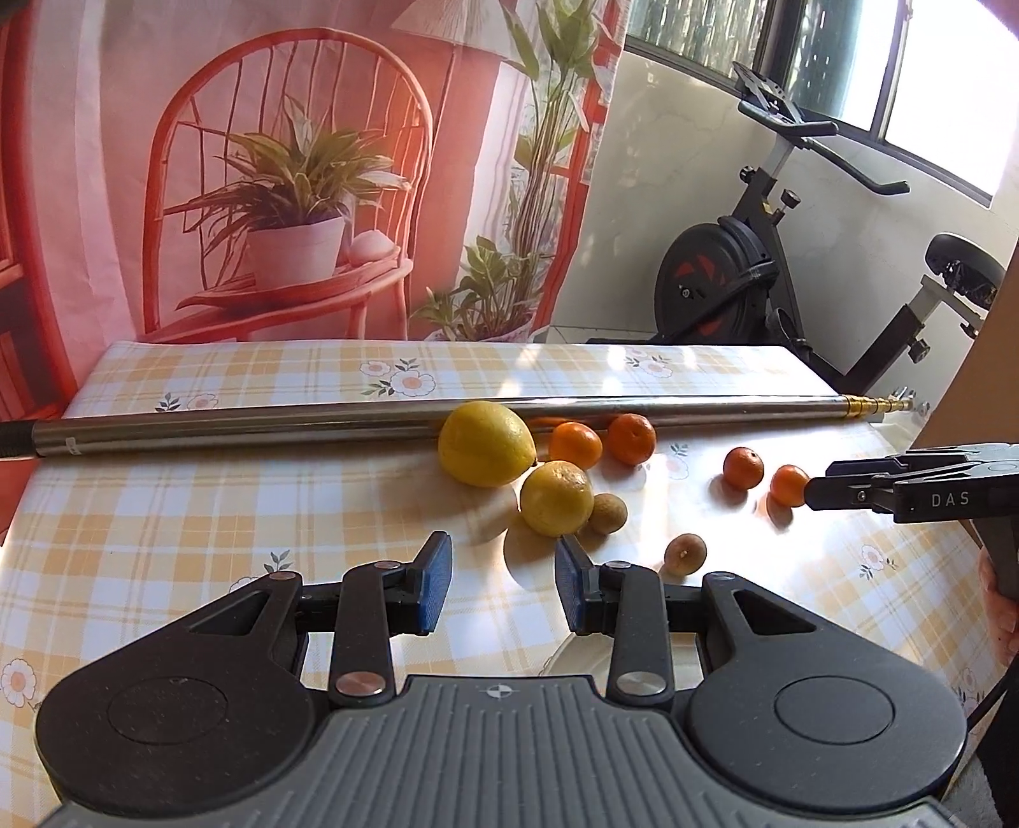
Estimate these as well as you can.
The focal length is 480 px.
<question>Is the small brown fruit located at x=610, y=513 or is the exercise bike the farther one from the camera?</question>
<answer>exercise bike</answer>
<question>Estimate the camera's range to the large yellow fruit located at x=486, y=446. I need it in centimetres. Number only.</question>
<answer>29.1</answer>
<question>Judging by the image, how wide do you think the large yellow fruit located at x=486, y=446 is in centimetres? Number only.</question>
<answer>5.8</answer>
